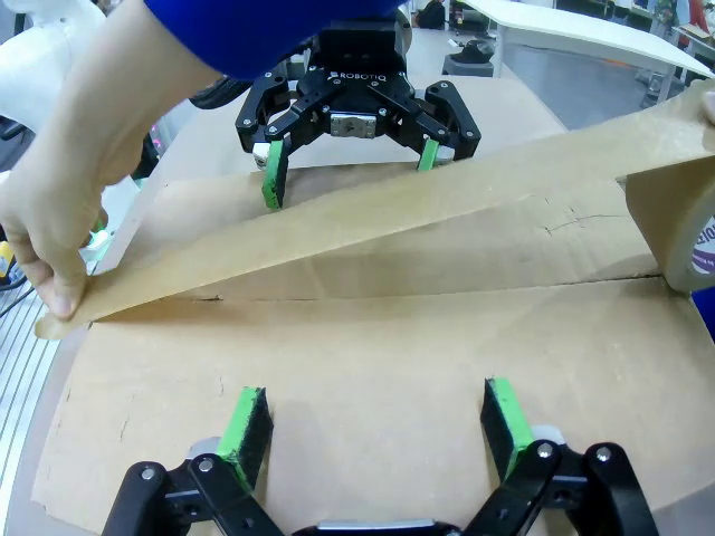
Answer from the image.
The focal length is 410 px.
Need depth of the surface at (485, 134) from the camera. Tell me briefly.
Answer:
Around 0.492 m.
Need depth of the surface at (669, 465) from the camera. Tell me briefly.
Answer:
Around 0.168 m.
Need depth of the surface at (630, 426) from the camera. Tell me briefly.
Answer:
Around 0.171 m.
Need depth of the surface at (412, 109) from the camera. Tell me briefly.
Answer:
Around 0.296 m.
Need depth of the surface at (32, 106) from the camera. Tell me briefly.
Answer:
Around 0.428 m.
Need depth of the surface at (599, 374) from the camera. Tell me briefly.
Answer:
Around 0.225 m.
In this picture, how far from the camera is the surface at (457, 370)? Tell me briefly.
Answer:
It's roughly 0.197 m from the lens.
